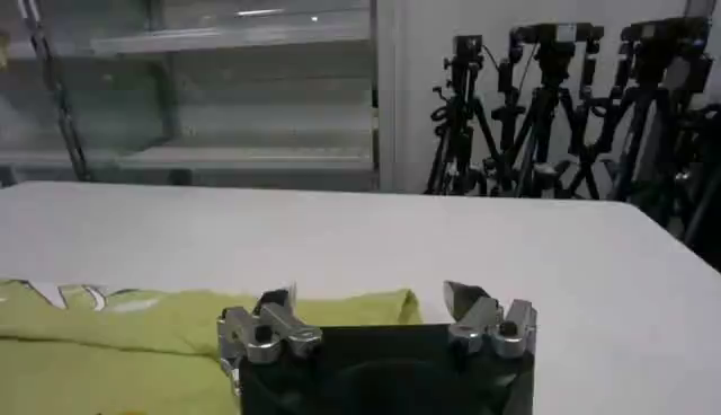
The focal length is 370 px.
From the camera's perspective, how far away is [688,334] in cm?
30.9

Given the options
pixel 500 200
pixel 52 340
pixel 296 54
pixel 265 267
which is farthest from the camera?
pixel 296 54

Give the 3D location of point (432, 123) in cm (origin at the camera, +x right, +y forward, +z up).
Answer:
(27.0, 150.1, 36.6)

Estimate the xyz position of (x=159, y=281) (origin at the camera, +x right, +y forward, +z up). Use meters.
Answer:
(-0.232, 0.419, -0.075)

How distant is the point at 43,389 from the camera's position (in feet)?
0.922

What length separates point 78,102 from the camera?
1137 millimetres

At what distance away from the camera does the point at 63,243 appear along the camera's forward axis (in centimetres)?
52.2

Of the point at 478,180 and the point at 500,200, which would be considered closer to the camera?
the point at 500,200

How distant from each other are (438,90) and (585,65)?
45.9 cm

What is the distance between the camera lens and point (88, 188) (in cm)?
74.9

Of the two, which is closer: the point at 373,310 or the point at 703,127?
the point at 373,310

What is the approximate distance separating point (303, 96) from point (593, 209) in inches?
44.91

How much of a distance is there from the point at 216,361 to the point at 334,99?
124.6cm

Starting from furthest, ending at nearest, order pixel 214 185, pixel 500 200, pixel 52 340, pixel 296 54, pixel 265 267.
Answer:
pixel 214 185, pixel 296 54, pixel 500 200, pixel 265 267, pixel 52 340

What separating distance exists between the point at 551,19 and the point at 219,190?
1362mm

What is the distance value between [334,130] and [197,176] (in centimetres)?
63.9

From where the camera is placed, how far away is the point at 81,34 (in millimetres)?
1132

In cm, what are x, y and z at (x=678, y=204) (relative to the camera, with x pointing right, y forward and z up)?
(93.8, 110.3, 3.0)

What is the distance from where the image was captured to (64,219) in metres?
0.604

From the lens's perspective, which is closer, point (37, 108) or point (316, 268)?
point (316, 268)

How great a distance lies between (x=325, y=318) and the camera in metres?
0.345

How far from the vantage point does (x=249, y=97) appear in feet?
4.812

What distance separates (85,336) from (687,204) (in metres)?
1.406
